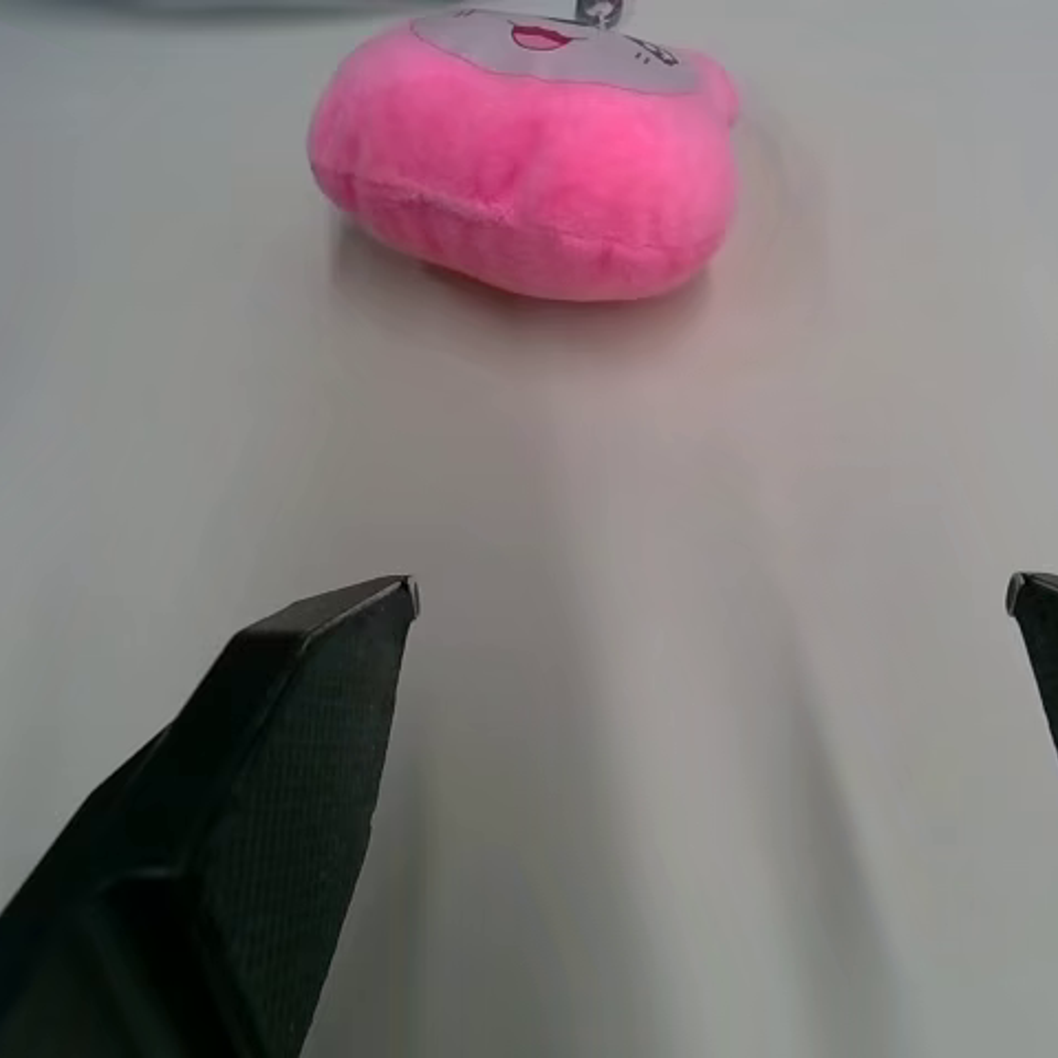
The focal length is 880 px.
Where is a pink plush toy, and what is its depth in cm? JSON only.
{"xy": [538, 155], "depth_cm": 17.4}
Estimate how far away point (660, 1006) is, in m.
0.143
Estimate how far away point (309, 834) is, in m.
0.071
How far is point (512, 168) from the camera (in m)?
0.175
